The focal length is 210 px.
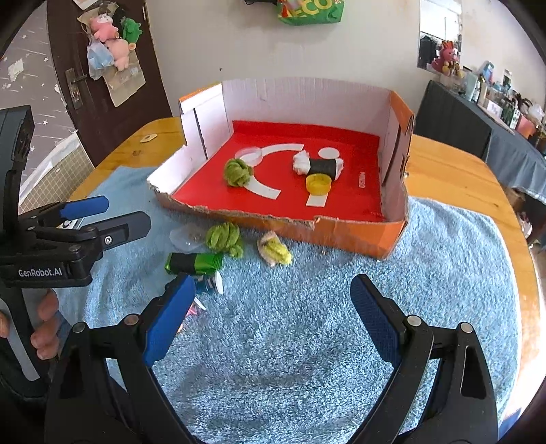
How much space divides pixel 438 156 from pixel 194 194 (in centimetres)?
44.0

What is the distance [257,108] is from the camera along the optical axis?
1.062 ft

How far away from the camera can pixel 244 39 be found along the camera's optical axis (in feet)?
3.056

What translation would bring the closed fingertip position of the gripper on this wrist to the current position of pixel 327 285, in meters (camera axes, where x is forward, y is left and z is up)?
(0.044, -0.048, -0.022)

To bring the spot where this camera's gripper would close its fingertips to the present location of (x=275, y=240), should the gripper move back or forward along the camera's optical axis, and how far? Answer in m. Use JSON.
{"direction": "forward", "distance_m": 0.063}

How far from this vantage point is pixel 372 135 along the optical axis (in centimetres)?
28.2

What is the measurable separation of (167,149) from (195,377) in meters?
0.416

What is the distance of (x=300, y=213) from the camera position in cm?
22.3

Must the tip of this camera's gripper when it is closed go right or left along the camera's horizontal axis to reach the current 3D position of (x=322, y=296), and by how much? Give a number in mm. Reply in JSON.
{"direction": "right", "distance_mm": 42}

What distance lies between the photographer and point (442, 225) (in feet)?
0.643

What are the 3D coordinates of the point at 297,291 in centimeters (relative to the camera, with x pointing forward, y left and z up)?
(17.3, -2.2, -6.3)

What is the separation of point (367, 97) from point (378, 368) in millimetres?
323

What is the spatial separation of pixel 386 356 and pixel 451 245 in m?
0.201

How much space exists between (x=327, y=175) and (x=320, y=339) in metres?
0.187

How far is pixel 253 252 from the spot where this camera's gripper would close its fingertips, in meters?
0.077

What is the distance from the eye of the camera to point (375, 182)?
0.249 meters

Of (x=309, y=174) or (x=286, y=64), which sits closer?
(x=309, y=174)

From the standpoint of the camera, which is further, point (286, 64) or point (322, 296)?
point (286, 64)

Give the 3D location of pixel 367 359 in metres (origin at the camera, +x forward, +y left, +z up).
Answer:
(0.124, -0.074, -0.110)

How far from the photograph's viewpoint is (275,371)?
0.425 feet

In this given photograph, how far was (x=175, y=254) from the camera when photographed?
0.648ft

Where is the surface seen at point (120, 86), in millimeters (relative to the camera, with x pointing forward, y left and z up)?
(883, 956, 836)

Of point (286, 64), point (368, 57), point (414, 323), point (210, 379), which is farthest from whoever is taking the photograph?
point (286, 64)

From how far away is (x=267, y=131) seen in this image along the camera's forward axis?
347 mm

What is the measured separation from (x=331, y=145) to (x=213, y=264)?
0.252 meters

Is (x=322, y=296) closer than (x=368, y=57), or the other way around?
(x=322, y=296)

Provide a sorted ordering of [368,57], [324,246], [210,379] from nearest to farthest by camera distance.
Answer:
[210,379] → [324,246] → [368,57]
